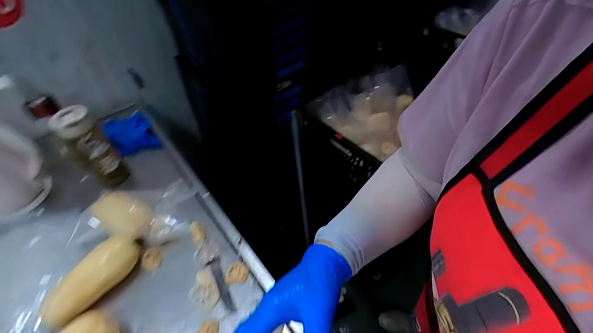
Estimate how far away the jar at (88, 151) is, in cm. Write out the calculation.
Edge pixels: (59, 110), (114, 187)
Physical size ≈ 23.0 cm
Apparent size = √((114 - 59)² + (187 - 110)²) = 95 px
Focal length ≈ 290 px
Depth = focal length · physical size / apparent size = 290 · 23.0 / 95 = 70.2 cm
